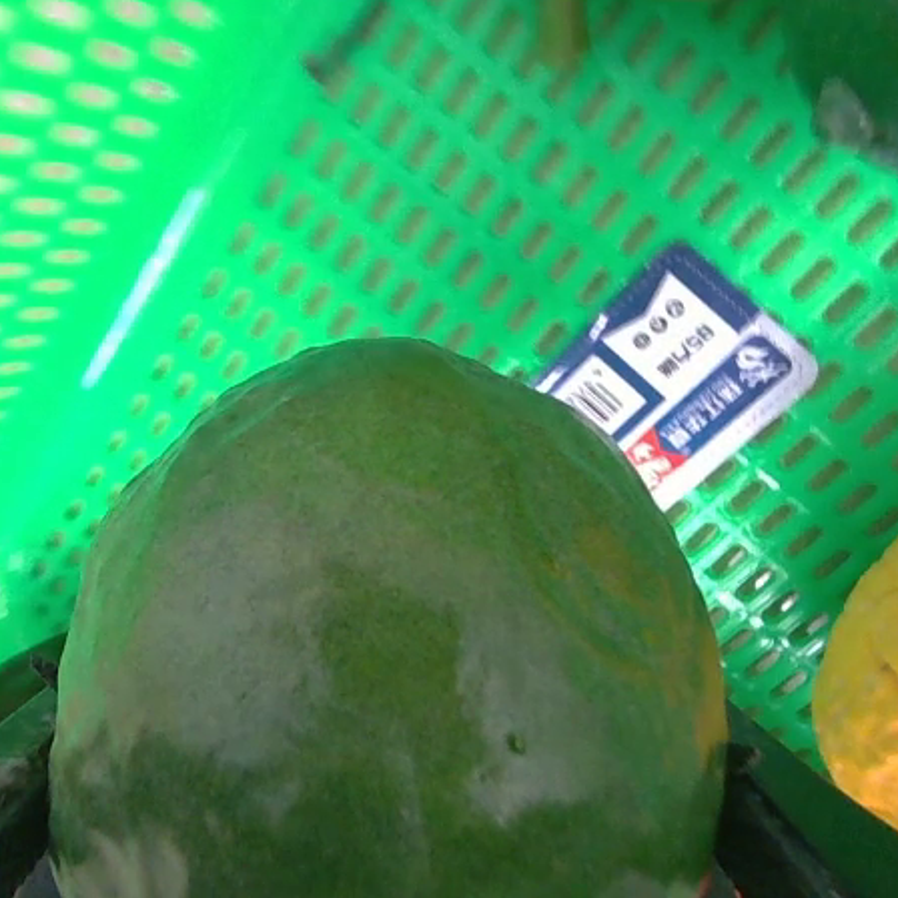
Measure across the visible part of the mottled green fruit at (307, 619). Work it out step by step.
True size ≈ 5.9 cm
Edges: (71, 619), (708, 619)
Size in pixels = 708 - 71 = 637 px
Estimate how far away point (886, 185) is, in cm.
12.3
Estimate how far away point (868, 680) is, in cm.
10.7
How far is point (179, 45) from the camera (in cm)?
13.0
